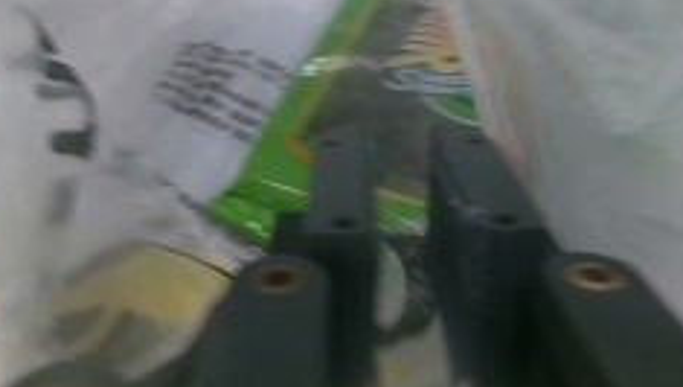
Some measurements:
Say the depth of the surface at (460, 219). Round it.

The depth is 8 centimeters.

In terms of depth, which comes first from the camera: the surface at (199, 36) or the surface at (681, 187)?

That's the surface at (681, 187).

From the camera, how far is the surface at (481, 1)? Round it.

Estimated at 21 centimeters.

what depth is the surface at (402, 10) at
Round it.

Roughly 20 centimeters from the viewpoint.

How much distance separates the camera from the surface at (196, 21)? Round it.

I'd say 22 centimeters.

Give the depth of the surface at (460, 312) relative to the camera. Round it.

The camera is 8 centimeters from the surface at (460, 312).

